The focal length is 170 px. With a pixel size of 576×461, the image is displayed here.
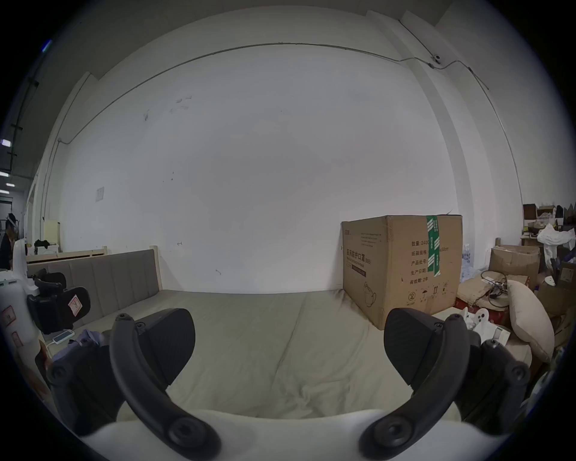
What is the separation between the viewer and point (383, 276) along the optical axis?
2.060 ft

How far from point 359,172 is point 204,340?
1.450m

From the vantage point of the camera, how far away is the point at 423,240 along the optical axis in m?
0.587

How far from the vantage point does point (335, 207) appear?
121.0cm

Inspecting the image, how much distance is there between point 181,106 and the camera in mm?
1205

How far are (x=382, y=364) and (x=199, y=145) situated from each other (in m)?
1.772

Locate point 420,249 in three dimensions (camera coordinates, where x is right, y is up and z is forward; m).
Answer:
(0.569, -0.081, 0.586)

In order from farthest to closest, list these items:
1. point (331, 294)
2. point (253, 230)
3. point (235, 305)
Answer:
point (253, 230) > point (331, 294) > point (235, 305)

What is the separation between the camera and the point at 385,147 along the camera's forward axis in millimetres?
1211

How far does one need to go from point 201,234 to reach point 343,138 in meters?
1.356

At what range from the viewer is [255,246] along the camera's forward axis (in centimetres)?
120.0

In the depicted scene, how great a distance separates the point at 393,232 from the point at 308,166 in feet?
2.721

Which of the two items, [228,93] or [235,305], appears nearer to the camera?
[235,305]

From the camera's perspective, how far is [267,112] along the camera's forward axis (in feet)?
3.977

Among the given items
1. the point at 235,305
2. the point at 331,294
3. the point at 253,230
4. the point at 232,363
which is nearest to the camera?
the point at 232,363

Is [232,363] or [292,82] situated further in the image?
[292,82]

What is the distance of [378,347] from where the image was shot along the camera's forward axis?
480 mm

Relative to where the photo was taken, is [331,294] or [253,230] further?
[253,230]

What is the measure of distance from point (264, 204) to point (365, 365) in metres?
1.101

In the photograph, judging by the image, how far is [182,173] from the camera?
1197mm

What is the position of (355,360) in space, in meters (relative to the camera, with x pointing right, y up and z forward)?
(0.226, -0.439, 0.435)

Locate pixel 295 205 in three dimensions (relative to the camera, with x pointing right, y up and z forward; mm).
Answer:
(53, 182, 1207)

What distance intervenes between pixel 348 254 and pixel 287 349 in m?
0.738
